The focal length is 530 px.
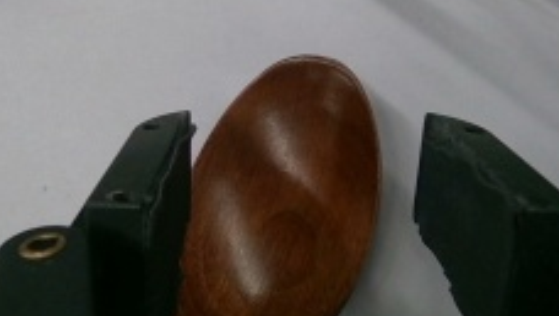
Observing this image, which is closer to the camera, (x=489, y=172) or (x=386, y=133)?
(x=489, y=172)

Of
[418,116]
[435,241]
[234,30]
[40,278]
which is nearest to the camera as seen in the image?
[40,278]

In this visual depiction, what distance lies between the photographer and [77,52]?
15.6cm

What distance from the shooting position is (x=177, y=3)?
15.6 centimetres

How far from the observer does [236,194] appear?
112mm

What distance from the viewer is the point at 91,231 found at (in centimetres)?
6.6

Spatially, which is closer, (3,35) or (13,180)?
(13,180)

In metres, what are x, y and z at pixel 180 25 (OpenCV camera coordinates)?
(-0.029, -0.039, 0.152)

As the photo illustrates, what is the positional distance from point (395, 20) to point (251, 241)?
7.0 centimetres

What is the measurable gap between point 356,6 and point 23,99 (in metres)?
0.100

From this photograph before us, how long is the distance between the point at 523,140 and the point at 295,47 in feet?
0.195

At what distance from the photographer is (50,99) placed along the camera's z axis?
0.151 m

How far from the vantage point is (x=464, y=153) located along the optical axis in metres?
0.082

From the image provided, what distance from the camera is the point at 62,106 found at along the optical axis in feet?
0.489

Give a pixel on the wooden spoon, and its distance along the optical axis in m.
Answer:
[280,224], 0.108 m

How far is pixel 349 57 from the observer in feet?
0.448

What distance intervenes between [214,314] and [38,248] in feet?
0.166

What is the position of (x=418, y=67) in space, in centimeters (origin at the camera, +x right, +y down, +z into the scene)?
(3.4, -2.3, 13.2)
